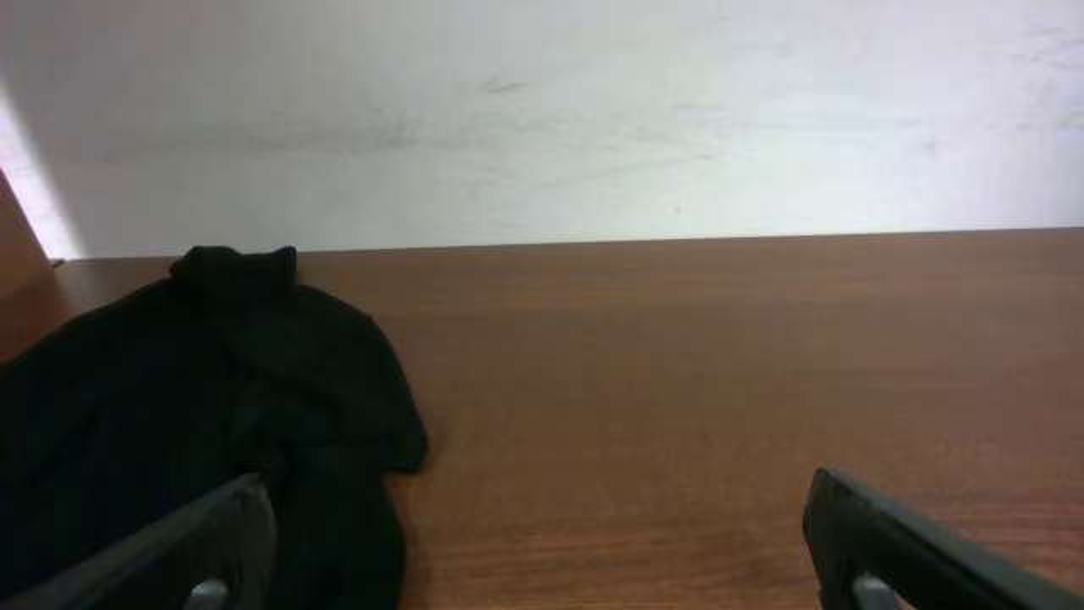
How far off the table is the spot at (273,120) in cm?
14 cm
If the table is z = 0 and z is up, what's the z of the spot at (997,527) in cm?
0 cm
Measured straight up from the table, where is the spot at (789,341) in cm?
0 cm
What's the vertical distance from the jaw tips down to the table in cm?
17 cm
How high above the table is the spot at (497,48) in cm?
20 cm
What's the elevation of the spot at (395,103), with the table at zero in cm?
16 cm
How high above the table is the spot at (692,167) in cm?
8 cm
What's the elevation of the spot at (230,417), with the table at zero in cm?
2 cm
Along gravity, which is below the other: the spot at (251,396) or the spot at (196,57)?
the spot at (251,396)
